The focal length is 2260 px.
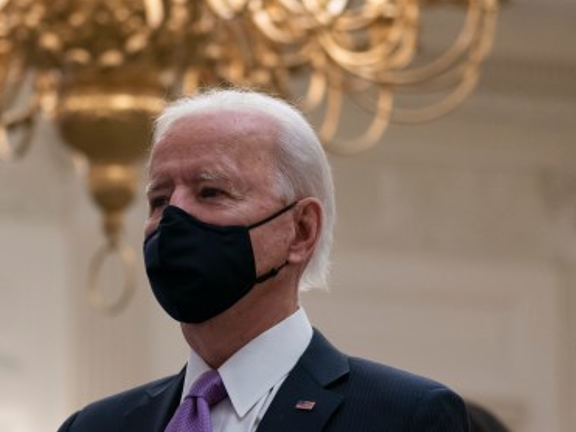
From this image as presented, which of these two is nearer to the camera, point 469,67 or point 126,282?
point 469,67

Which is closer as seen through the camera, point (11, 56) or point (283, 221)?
point (283, 221)

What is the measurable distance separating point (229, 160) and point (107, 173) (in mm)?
2803

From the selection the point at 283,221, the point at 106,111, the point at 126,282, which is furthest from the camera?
the point at 126,282

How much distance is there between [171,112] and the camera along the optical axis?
2.96 m

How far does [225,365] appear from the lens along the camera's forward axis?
285 cm

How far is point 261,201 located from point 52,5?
2757mm

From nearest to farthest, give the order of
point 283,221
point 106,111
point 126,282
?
1. point 283,221
2. point 106,111
3. point 126,282

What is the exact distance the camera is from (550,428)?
31.1ft

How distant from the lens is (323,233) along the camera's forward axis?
291cm

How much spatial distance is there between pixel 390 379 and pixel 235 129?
0.37m

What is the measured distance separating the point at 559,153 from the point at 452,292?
839mm

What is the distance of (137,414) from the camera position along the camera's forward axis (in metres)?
2.95

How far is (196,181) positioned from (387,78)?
10.5 feet

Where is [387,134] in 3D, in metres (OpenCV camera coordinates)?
(0.42, -0.35, 9.62)

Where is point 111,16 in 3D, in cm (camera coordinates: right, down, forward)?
(-43, -48, 549)

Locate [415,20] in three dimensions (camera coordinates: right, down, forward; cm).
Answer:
(33, -50, 585)

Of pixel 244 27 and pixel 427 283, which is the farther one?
pixel 427 283

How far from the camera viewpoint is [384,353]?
9324 millimetres

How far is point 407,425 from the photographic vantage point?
108 inches

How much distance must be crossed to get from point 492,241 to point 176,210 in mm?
6935

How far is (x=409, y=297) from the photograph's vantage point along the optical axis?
9447 millimetres

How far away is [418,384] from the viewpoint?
280cm
